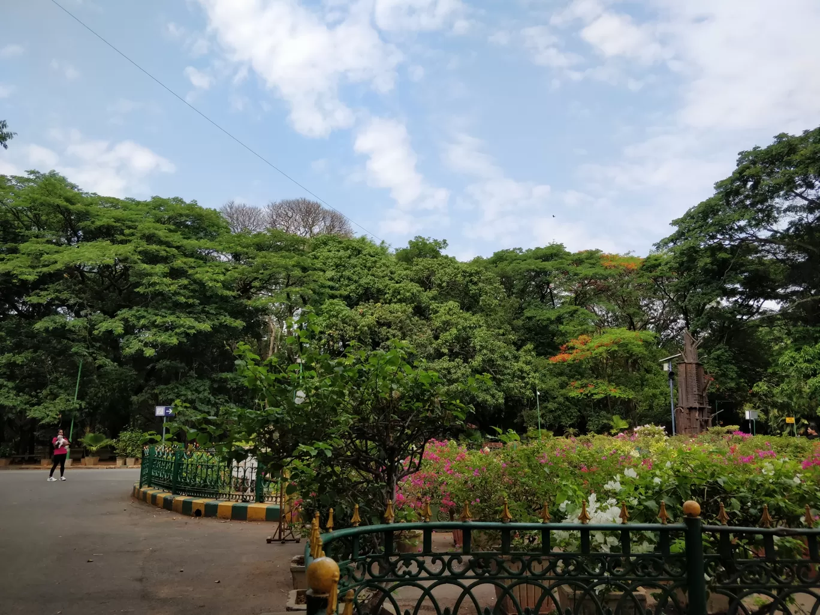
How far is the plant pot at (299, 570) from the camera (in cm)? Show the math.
Edge pixels: (296, 555), (299, 589)
Real size ≈ 30.3 cm
Apparent size = √((299 - 296)² + (589 - 555)²) = 34 px
Focal length ≈ 570 px
Depth = focal length · real size / apparent size = 570 · 30.3 / 34 = 508.0 cm
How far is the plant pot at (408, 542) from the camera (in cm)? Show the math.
Edge pixels: (395, 540), (422, 540)
Real size ≈ 22.0 cm
Apparent size = 422 - 395 = 27 px
Depth = focal length · real size / apparent size = 570 · 22.0 / 27 = 464.4 cm
